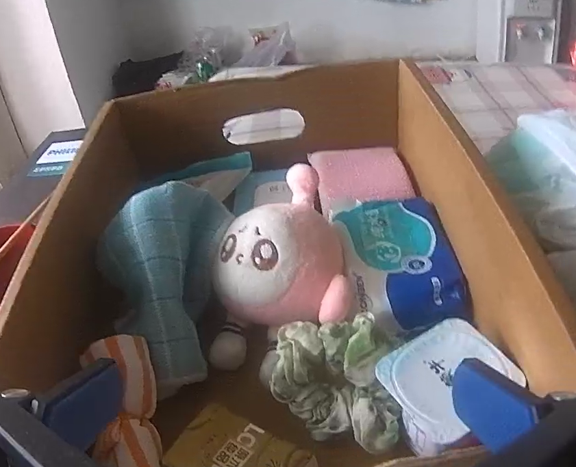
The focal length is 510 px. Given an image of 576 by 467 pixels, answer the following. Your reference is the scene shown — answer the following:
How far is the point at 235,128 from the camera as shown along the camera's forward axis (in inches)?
19.34

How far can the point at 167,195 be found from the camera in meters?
0.349

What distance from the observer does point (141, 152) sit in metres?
0.486

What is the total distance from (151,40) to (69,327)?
186.6 cm

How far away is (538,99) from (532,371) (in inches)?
20.35

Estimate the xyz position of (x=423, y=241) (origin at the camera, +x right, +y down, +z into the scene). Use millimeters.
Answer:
(97, 6, 357)

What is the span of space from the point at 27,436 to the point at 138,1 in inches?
80.82

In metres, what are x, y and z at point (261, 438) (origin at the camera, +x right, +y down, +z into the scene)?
(-0.015, 0.114, 0.269)

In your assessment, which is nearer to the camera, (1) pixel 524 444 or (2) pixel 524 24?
(1) pixel 524 444

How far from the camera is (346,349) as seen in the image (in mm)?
277

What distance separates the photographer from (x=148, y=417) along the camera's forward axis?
11.19 inches

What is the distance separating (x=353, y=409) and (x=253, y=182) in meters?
0.254

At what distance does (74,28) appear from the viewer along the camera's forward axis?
4.852 ft

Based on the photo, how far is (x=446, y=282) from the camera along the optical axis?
32.1 centimetres

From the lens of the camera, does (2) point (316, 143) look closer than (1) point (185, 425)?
No

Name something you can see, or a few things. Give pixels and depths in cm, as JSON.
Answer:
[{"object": "cardboard box", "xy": [440, 161], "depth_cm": 36.1}, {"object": "green scrunchie", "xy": [331, 379], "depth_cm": 29.1}]

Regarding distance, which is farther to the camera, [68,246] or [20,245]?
[20,245]

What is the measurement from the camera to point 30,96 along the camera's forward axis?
4.953ft
